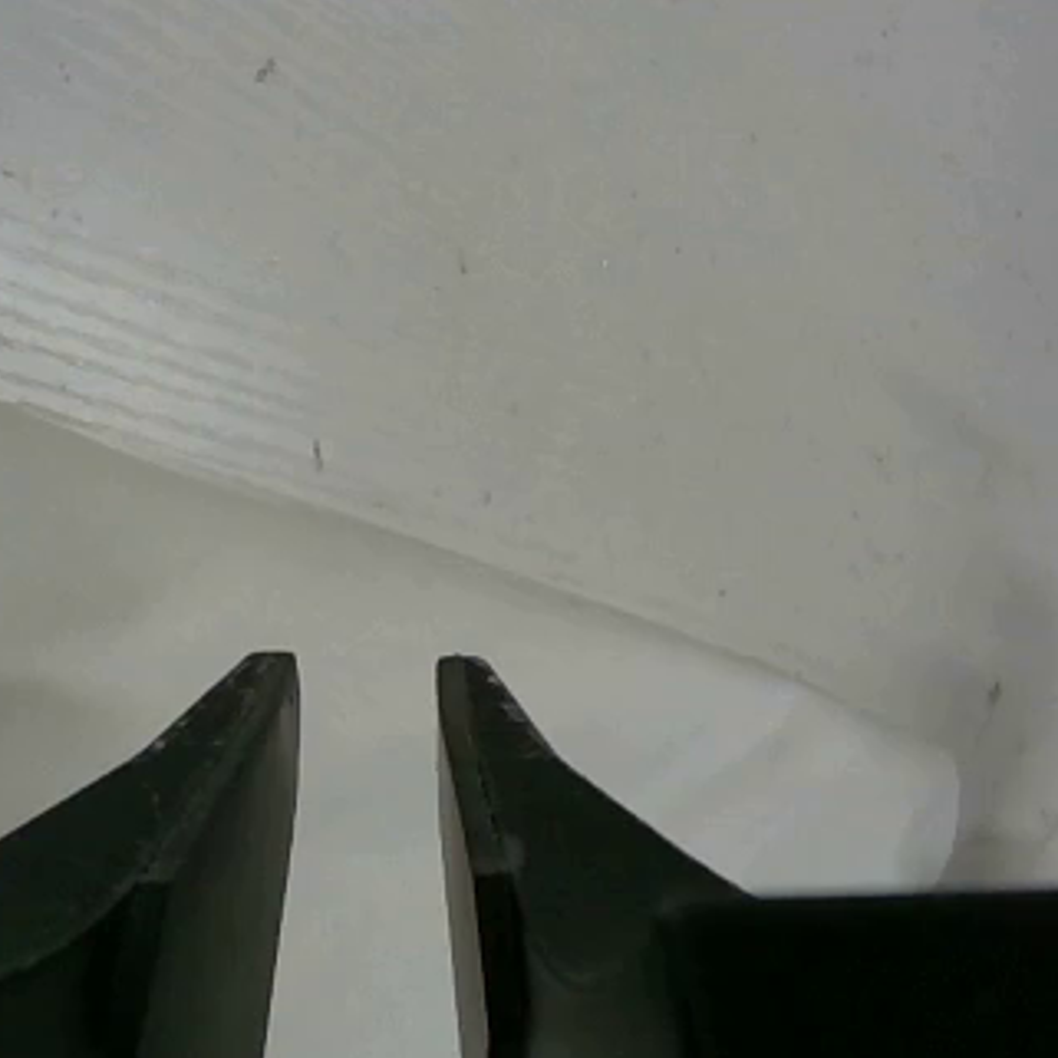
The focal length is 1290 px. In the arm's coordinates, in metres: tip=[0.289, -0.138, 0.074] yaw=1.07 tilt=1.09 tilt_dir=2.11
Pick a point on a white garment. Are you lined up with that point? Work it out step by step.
White garment: pixel (18, 591)
Spot straight below the gripper: (80, 650)
Offset right in the image ≈ -0.010 m
Offset up in the image ≈ 0.009 m
Image right, in the arm's axes = (cos(yaw), sin(yaw)) = (cos(1.07), sin(1.07)) = (0.480, 0.877)
Image up, in the arm's axes = (-sin(yaw), cos(yaw)) = (-0.877, 0.480)
Move = offset right × image right + offset up × image up = -0.010 × (0.480, 0.877) + 0.009 × (-0.877, 0.480) = (-0.013, -0.004) m
Target = tip + move = (0.289, -0.138) + (-0.013, -0.004) = (0.276, -0.142) m
Distance to move = √((-0.013)² + (-0.004)²) = 0.014 m
Lined up (within 0.02 m)? 0.014 < 0.02, so yes
